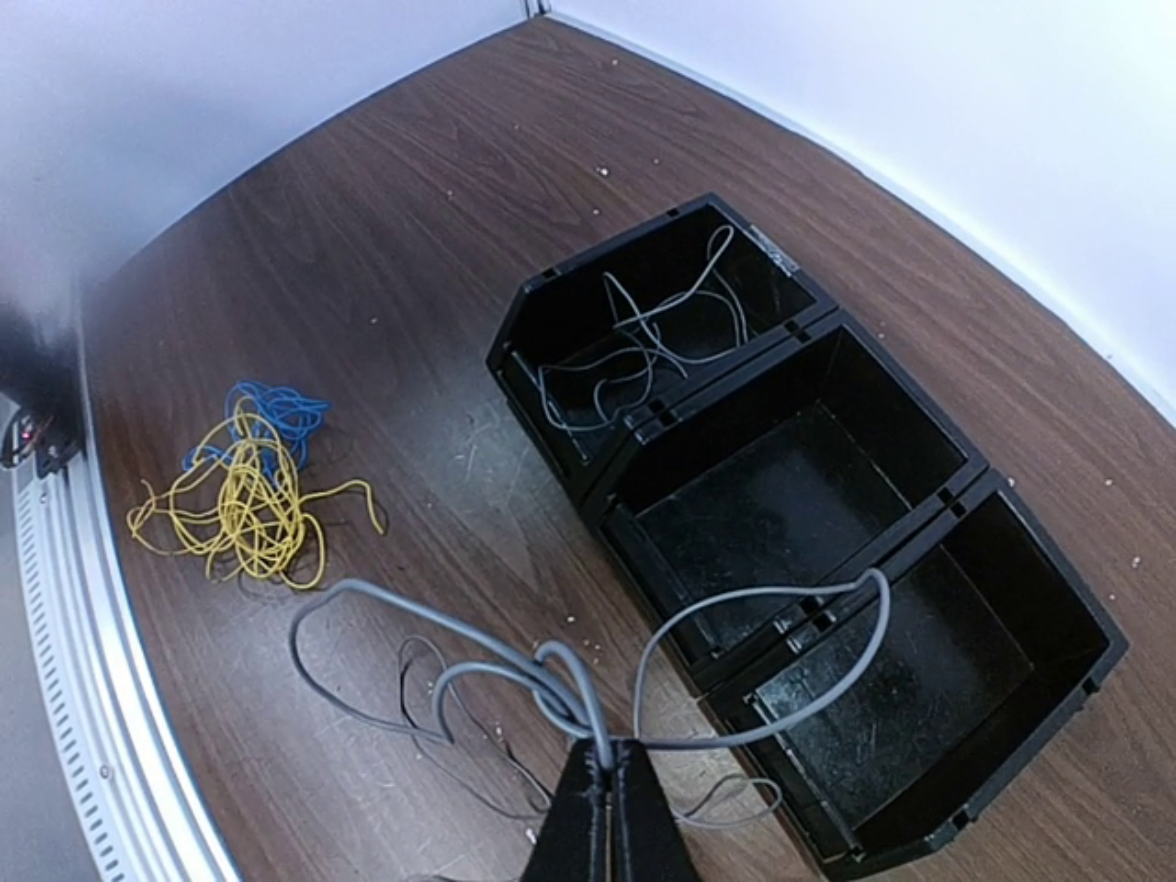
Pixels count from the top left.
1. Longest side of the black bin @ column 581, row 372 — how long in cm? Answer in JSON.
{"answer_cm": 18.3}
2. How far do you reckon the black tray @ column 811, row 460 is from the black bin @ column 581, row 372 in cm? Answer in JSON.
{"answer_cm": 16.1}
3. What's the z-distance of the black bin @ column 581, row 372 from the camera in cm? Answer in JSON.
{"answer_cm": 41.7}
